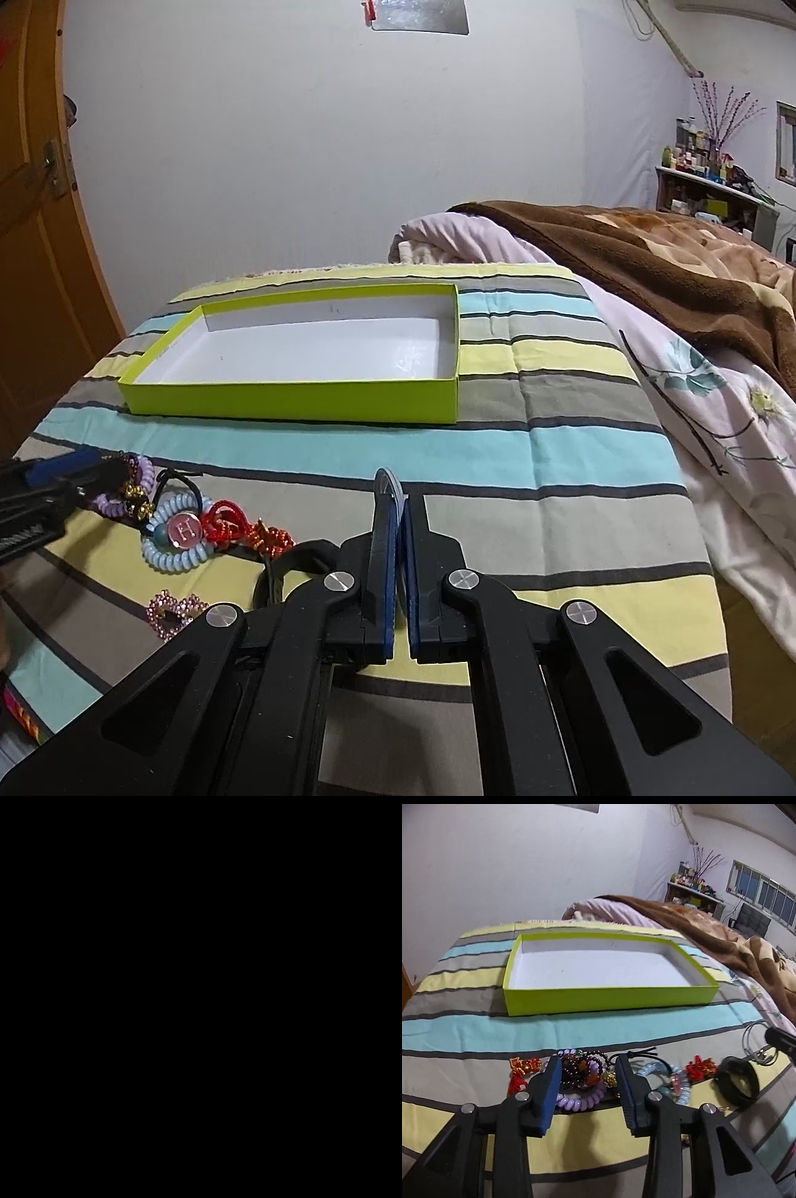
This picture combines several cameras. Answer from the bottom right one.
What's the camera's distance to the lime-green box at 608,998?
Roughly 19.0 centimetres from the viewpoint.
Which one is less deep in the scene, point 687,1040 or point 614,1092?
Point 614,1092 is closer to the camera.
Let me know the depth of the bed at 469,1028.
Around 15.4 centimetres.
What's the spatial distance between the bed at 469,1028 and the lime-green box at 608,998?
Looks like 14.8 centimetres.
Need to know the nearer one: the red sequin ornament at 700,1067 or point 578,1116.
point 578,1116
Camera-to-point 726,1062 range?
I'd estimate 15.4 centimetres.
What's the z-distance of point 524,908 from the camera?
Maybe 112.2 centimetres.
